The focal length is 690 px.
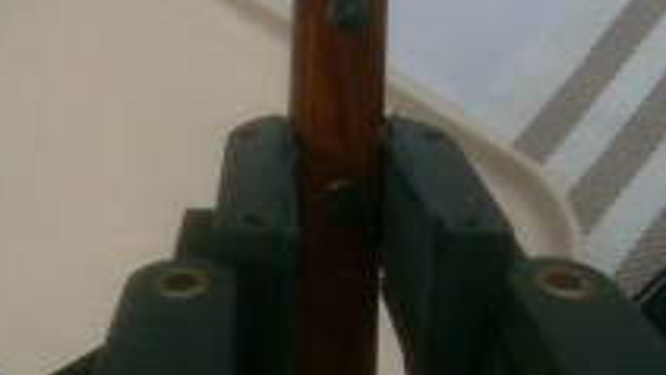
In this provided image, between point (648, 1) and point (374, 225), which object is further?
point (648, 1)

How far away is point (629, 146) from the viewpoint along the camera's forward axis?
0.22 meters

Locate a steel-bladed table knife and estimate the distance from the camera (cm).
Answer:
(339,64), 8.0 cm

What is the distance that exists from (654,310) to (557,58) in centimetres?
9.5

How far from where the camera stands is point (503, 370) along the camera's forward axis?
0.237 feet

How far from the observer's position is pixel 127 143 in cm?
23.9

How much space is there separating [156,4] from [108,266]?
107 millimetres

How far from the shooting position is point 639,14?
23.6 cm

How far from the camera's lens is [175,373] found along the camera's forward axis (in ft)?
0.18

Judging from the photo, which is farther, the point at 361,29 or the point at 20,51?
the point at 20,51

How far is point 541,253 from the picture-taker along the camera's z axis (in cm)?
20.4

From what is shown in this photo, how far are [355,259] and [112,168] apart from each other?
169 mm

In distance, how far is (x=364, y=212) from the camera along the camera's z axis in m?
0.09

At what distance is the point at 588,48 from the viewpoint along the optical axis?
23.4 centimetres

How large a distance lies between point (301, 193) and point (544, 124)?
154mm

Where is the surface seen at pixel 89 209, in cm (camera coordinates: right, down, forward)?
(-8.4, 0.8, 23.1)

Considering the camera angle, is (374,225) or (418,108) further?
(418,108)

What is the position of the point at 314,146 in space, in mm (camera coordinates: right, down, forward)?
(-3, -5, 86)
